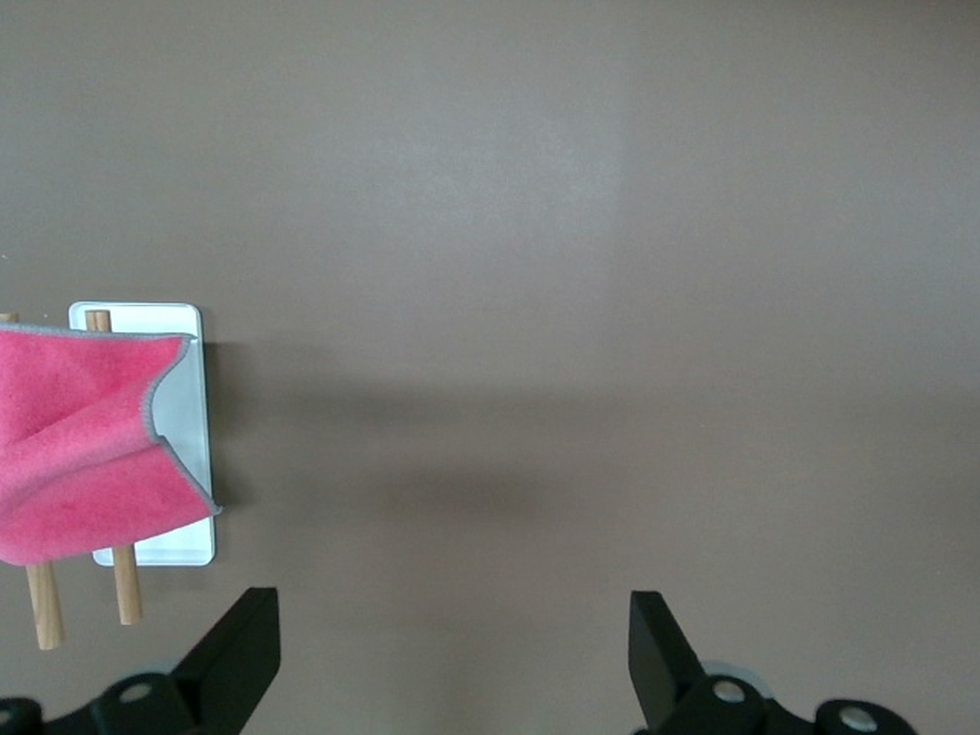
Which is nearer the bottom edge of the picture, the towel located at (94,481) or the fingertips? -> the fingertips
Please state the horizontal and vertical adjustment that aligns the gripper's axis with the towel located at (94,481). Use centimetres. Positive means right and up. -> [-27.3, -3.6]
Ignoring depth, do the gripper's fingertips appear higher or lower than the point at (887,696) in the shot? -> higher
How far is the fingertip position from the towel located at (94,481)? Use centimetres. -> 37.1
